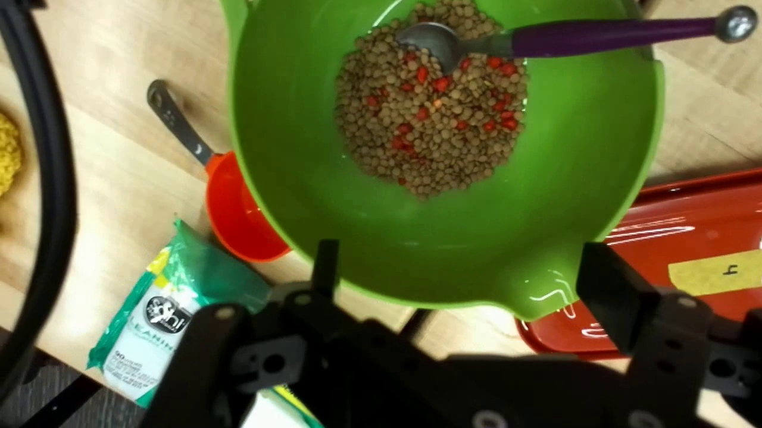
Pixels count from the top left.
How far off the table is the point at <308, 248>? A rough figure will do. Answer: Relative to the table, the height of the point at <308, 248> is 8 centimeters.
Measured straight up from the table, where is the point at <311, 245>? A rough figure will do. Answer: The point at <311, 245> is 8 centimeters above the table.
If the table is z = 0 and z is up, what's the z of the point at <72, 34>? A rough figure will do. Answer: Measured up from the table, the point at <72, 34> is at 0 centimeters.
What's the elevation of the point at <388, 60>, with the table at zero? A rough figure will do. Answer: Measured up from the table, the point at <388, 60> is at 2 centimeters.
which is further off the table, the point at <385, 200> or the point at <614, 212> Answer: The one that's higher is the point at <614, 212>.
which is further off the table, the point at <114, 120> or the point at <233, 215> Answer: The one that's higher is the point at <233, 215>.
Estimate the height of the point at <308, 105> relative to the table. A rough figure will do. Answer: Measured up from the table, the point at <308, 105> is at 3 centimeters.
